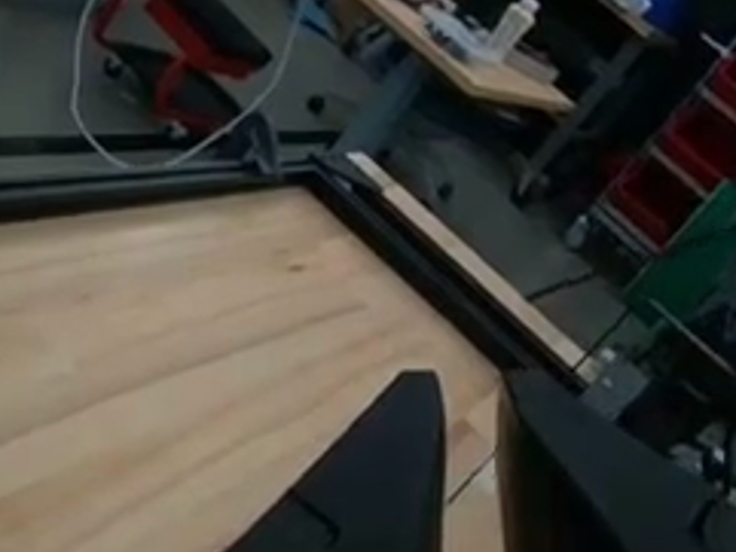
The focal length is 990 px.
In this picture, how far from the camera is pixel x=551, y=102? It's 2412 millimeters away.
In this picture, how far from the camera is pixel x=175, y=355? It's 572 millimeters away.
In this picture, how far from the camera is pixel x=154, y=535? It's 452 millimeters away.
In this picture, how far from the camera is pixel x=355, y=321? It's 742 millimeters away.
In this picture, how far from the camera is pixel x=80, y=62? It's 3026 millimeters away.
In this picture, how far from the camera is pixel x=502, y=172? It's 4094 millimeters away.
